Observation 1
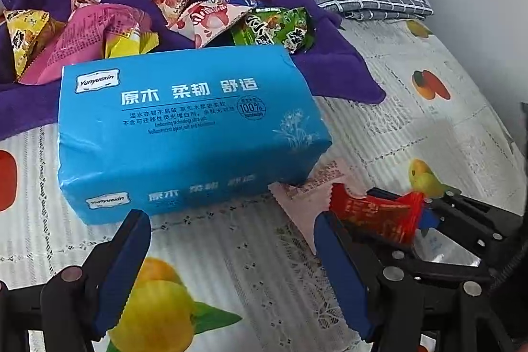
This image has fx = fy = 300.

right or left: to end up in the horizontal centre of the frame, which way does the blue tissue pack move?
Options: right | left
right
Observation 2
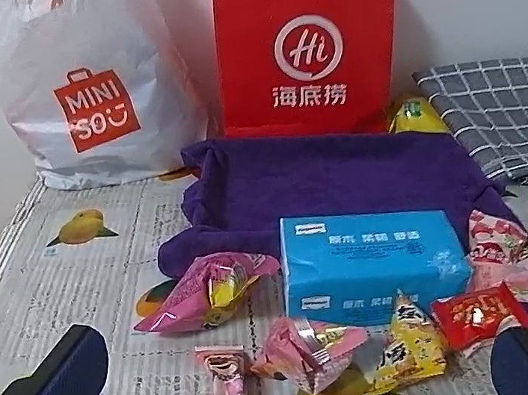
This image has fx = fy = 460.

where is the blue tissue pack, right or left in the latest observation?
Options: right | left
right
